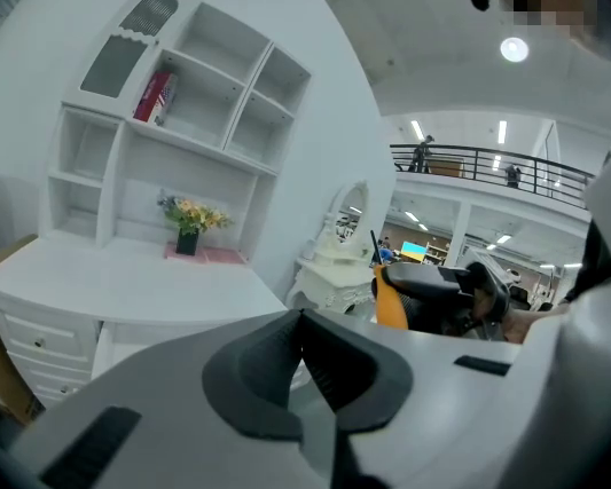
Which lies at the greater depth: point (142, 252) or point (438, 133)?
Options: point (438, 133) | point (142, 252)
point (438, 133)
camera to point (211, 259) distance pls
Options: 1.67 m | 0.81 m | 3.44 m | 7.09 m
0.81 m
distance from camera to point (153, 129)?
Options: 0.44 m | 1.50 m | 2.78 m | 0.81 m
0.44 m
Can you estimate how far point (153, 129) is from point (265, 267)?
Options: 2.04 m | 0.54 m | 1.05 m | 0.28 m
1.05 m
